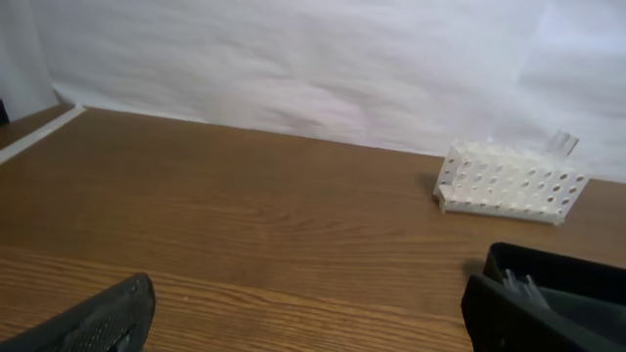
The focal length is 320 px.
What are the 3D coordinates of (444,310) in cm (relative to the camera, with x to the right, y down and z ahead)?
(13.7, 13.2, 31.1)

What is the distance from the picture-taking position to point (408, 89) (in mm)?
575

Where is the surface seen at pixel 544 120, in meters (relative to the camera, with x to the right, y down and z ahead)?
(0.434, -0.102, 0.572)

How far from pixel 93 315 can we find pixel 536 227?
538 mm

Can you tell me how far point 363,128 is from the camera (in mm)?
621

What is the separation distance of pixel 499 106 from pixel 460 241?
1.007 feet

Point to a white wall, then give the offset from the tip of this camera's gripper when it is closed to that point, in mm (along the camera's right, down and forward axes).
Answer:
[292, 59], offset (-24, -249, 478)

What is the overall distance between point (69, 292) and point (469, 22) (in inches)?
25.21

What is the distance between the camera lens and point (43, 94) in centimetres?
64.3

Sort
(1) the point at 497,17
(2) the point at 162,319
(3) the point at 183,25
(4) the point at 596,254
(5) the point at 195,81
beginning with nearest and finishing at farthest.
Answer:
(2) the point at 162,319
(4) the point at 596,254
(1) the point at 497,17
(3) the point at 183,25
(5) the point at 195,81

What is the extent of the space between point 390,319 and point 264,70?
0.470m

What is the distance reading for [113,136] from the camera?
1.842 ft

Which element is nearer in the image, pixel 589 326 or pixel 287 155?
pixel 589 326

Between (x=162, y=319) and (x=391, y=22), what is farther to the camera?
(x=391, y=22)

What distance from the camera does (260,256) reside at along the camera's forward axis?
0.348 meters

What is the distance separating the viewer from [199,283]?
309mm

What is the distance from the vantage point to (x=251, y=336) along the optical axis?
0.876 feet

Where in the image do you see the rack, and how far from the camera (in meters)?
(510,180), 0.435 meters

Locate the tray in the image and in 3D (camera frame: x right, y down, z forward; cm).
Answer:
(558,284), at (27.0, 11.5, 33.7)

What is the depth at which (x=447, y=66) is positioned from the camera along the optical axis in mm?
549
